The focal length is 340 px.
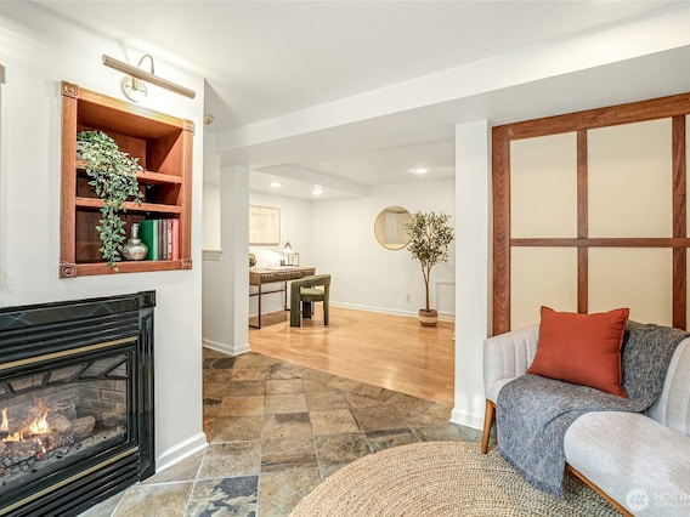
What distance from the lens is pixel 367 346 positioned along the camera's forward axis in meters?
4.35

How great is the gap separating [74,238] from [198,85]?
123 cm

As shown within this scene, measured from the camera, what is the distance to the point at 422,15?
1.63 meters

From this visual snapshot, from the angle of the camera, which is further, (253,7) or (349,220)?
(349,220)

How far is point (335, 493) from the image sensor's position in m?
1.73

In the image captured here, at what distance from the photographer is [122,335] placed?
1736 millimetres

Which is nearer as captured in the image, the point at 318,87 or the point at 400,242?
the point at 318,87

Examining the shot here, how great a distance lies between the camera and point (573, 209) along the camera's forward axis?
234 centimetres

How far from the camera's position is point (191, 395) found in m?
2.12

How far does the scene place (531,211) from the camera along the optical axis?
2477mm

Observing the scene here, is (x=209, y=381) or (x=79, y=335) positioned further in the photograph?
(x=209, y=381)

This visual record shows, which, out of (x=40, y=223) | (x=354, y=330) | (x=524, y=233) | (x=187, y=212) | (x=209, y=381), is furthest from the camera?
(x=354, y=330)

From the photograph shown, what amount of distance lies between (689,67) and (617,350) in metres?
1.47

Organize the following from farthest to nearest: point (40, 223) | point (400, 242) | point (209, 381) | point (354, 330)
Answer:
point (400, 242) → point (354, 330) → point (209, 381) → point (40, 223)

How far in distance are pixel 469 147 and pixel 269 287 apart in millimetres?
4787

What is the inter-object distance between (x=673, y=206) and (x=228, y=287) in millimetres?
3973

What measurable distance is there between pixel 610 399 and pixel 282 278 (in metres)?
4.56

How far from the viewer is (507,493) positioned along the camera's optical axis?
172cm

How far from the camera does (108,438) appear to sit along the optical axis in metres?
1.74

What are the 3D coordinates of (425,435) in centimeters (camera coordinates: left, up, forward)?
(-54, -118, 230)

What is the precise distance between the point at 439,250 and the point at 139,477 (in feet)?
15.4

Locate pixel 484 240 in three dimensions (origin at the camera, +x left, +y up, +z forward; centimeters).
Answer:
(-99, 12, 243)

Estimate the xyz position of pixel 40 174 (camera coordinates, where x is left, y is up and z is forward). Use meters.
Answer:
(1.31, 0.36, 1.50)
